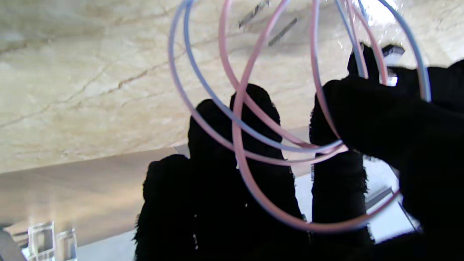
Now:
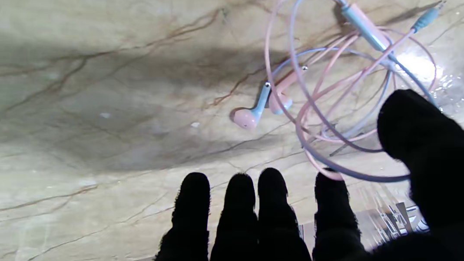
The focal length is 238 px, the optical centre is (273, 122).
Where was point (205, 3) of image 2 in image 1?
out of view
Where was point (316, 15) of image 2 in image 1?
out of view
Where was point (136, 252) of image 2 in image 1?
[87, 146]
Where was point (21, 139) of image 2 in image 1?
out of view
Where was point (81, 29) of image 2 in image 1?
out of view
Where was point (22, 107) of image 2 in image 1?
out of view
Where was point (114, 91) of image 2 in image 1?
out of view
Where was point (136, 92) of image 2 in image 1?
out of view
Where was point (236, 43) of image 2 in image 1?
out of view
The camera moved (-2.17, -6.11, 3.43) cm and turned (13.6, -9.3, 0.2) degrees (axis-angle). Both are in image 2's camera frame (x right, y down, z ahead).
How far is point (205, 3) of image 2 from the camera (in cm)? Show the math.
Match in image 1: out of view, so can't triangulate
Depth ≈ 10.3 cm
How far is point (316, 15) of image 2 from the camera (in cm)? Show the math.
Match in image 1: out of view, so can't triangulate
Depth ≈ 12.3 cm
